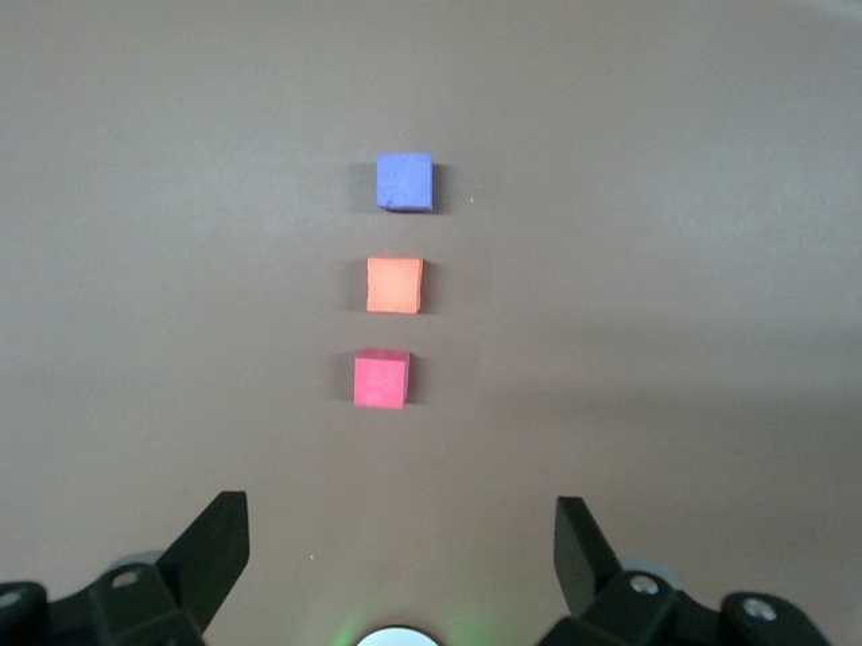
From the image, the width of the purple cube at [406, 174] is estimated at 6.1cm.
The orange block at [393, 276] measures 5.9cm across.
Looking through the camera, the red-pink cube at [381, 370] is about 62.3cm away.
